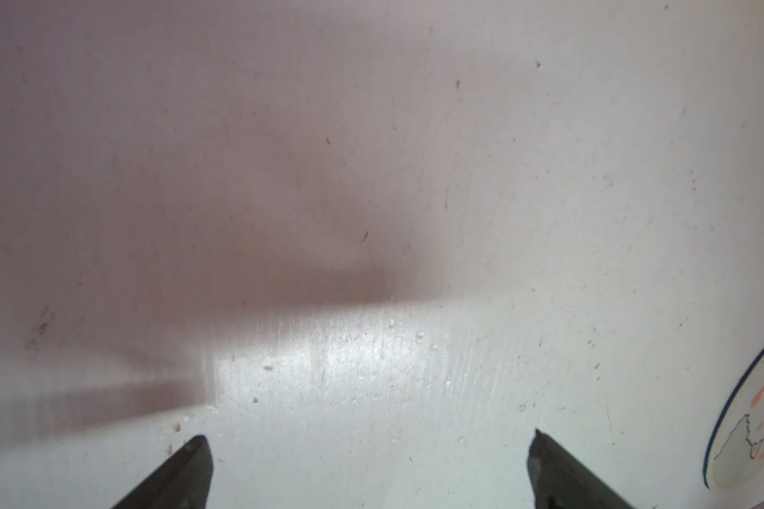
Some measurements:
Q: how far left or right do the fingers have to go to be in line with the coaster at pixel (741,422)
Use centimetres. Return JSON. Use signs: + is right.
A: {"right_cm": 33.3}
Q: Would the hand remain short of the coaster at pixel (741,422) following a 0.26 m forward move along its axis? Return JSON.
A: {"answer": false}
